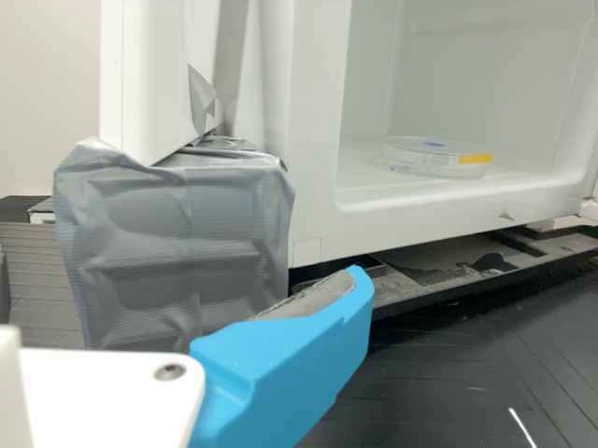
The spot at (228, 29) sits 0.254 m from the camera.
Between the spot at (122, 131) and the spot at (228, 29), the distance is 0.139 m.
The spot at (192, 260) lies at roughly 0.165 m from the camera.
